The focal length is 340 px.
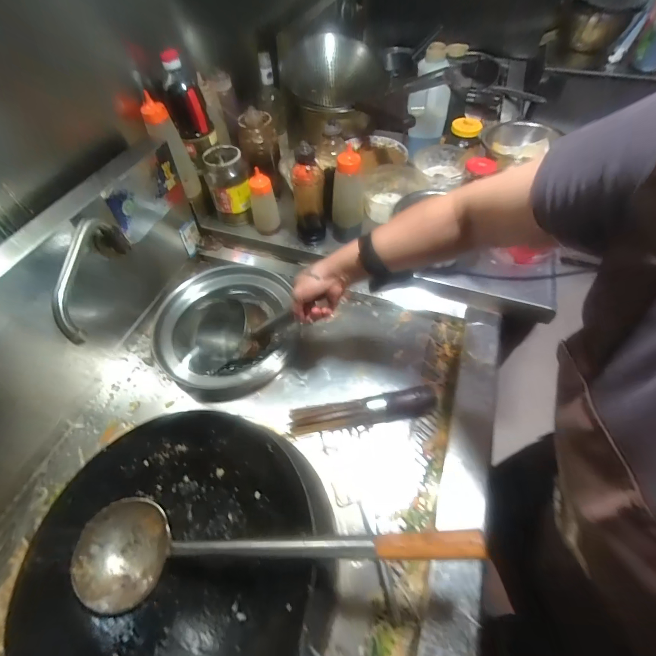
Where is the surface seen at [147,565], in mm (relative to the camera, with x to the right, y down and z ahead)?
(-257, 334, 504)

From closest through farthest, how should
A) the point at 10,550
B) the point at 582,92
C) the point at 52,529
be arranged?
the point at 52,529
the point at 10,550
the point at 582,92

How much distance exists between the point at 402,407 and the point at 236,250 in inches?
22.30

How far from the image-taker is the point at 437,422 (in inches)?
26.21

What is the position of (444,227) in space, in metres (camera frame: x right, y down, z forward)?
(0.142, -0.125, 0.414)

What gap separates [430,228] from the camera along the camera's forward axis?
423 millimetres

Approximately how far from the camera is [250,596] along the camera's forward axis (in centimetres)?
49.3

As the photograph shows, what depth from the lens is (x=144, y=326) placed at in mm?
794

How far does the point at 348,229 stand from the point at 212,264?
1.242 feet

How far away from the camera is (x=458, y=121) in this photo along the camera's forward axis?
0.87 metres

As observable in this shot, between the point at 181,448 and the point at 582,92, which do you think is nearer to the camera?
the point at 181,448

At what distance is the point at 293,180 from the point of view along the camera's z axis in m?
0.69

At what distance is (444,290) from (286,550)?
22.24 inches

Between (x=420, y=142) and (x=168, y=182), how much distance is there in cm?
65.9

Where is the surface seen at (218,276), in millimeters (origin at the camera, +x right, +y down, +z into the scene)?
(-262, -129, 819)

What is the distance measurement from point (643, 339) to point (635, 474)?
0.283 ft

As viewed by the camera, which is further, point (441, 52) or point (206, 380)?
point (441, 52)

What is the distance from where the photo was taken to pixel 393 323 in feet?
2.57

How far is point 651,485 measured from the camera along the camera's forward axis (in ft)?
0.70

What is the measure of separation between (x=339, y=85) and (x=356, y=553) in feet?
3.82

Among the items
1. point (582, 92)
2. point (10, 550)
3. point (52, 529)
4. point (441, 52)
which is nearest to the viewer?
point (52, 529)

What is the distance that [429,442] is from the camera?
2.086ft

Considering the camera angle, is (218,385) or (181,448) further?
(218,385)
